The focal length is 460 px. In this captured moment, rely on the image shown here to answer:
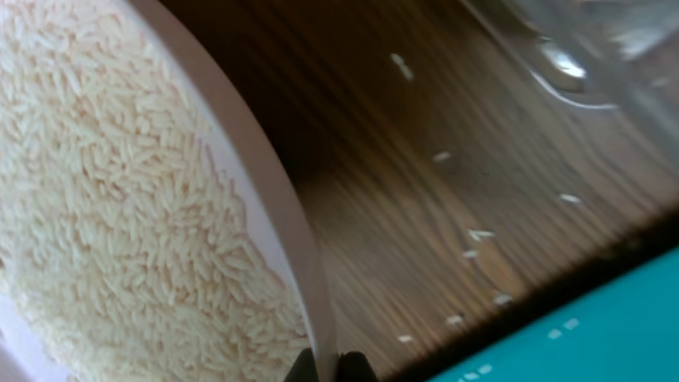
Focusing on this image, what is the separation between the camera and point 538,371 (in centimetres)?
20.8

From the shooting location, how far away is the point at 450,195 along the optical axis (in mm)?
187

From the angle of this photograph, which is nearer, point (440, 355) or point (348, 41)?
point (348, 41)

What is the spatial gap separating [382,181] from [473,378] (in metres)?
0.11

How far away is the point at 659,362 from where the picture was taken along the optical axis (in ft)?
0.63

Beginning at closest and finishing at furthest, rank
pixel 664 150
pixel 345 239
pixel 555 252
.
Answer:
pixel 664 150 < pixel 555 252 < pixel 345 239

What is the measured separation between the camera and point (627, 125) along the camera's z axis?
161mm

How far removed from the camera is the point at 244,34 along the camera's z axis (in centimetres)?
18.0

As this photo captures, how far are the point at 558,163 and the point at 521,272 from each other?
0.05 meters

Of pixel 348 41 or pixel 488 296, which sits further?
pixel 488 296

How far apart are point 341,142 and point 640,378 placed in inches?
6.52

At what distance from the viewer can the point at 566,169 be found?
0.564 feet

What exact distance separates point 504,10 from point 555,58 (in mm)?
24

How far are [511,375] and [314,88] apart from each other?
158mm

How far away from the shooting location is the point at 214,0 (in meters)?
0.18

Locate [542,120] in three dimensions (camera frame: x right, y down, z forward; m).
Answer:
(0.073, -0.025, 0.167)

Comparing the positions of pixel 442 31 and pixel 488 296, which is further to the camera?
pixel 488 296

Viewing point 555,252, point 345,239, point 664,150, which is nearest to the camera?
point 664,150

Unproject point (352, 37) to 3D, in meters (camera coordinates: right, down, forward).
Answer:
(0.005, -0.056, 0.171)

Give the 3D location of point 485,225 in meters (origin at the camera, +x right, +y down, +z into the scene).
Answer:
(0.060, 0.014, 0.188)

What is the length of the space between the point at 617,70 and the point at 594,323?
4.10 inches

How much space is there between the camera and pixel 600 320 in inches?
7.51

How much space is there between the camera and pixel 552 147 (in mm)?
170
